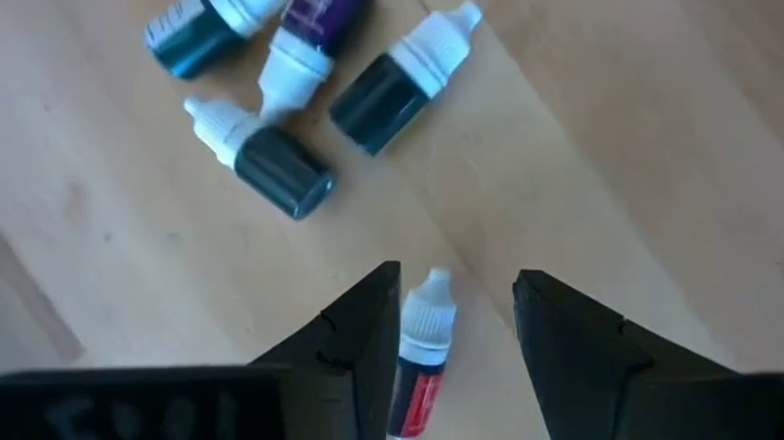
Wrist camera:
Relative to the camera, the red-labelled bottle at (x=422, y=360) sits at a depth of 12.1 centimeters.
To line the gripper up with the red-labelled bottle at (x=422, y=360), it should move 1.0 centimeters to the left and 2.7 centimeters down.
